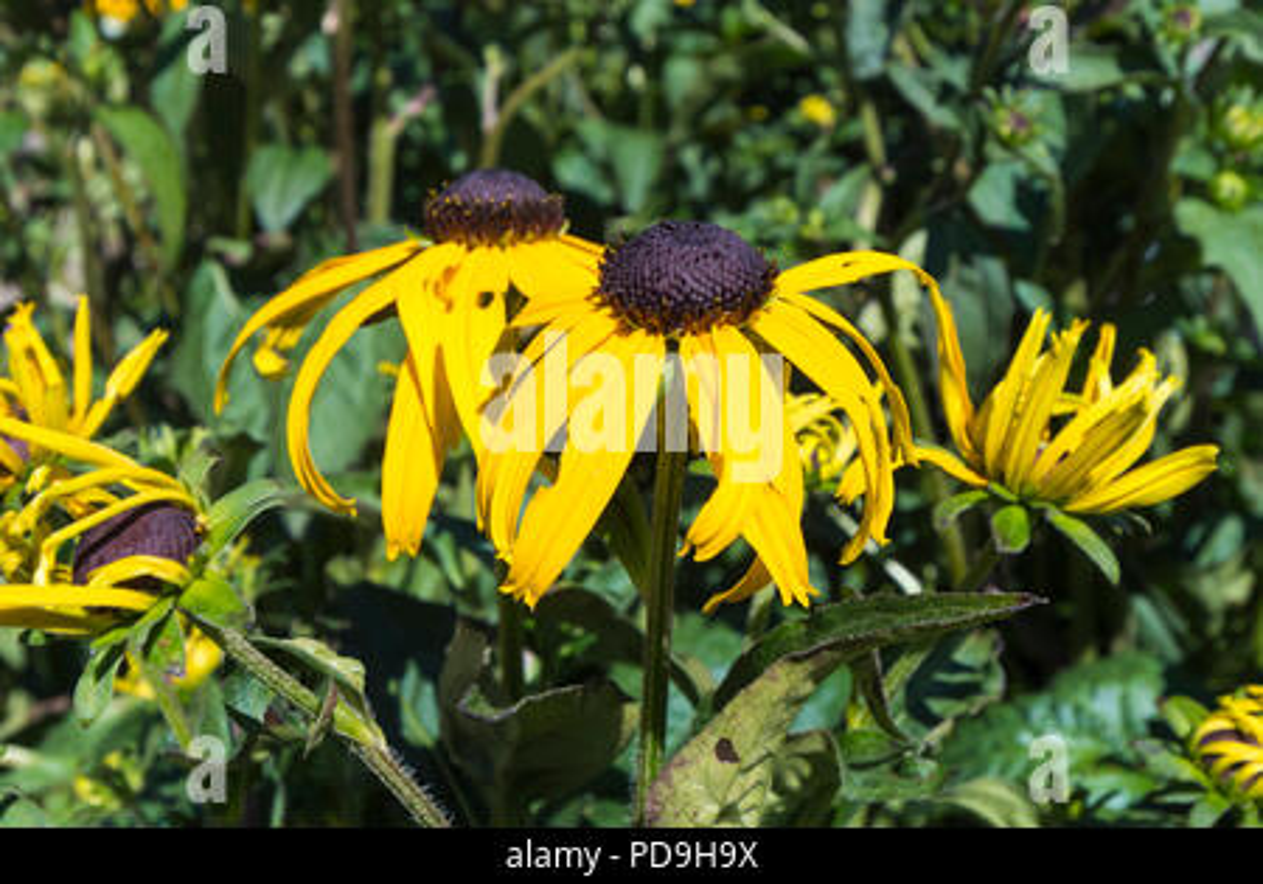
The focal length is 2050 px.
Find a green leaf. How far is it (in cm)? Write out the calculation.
Pixel: (784, 691)
Endpoints: (646, 812), (1028, 596)
Apparent size = √((1028 − 646)² + (812 − 596)²) = 439 px
Real size ≈ 5.0 cm
Depth = focal length × real size ÷ apparent size = 2050 × 5.0 ÷ 439 = 23.3 cm
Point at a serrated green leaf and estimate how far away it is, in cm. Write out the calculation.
Pixel: (871, 627)
Endpoints: (719, 686), (1039, 599)
Apparent size = √((1039 − 719)² + (686 − 599)²) = 332 px
Real size ≈ 3.7 cm
Depth = focal length × real size ÷ apparent size = 2050 × 3.7 ÷ 332 = 22.8 cm
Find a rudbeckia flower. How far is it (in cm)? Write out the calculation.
Pixel: (725, 402)
Endpoints: (484, 464), (927, 279)
Apparent size = √((927 − 484)² + (464 − 279)²) = 480 px
Real size ≈ 5.1 cm
Depth = focal length × real size ÷ apparent size = 2050 × 5.1 ÷ 480 = 21.8 cm
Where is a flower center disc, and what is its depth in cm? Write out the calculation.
Pixel: (686, 279)
Endpoints: (602, 282), (773, 276)
Apparent size = √((773 − 602)² + (282 − 276)²) = 171 px
Real size ≈ 1.9 cm
Depth = focal length × real size ÷ apparent size = 2050 × 1.9 ÷ 171 = 22.8 cm
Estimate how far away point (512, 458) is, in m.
0.217
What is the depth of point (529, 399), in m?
0.220
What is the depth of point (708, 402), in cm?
21.6
